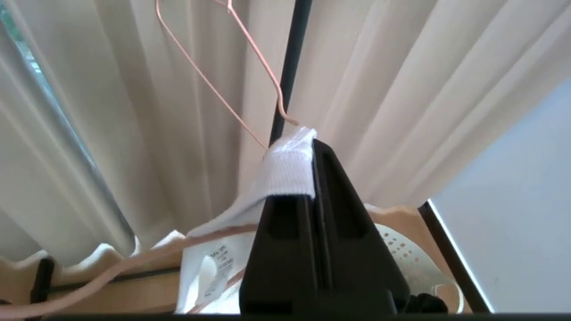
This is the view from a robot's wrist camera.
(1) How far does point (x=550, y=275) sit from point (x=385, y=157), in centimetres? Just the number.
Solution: 71.3
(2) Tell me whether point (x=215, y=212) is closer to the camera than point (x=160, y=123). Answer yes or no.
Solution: No
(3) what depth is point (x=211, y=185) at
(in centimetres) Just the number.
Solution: 107.5
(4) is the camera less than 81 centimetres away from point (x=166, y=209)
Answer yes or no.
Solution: No
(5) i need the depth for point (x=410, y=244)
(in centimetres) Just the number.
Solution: 107.8
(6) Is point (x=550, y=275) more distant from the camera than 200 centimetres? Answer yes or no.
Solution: No
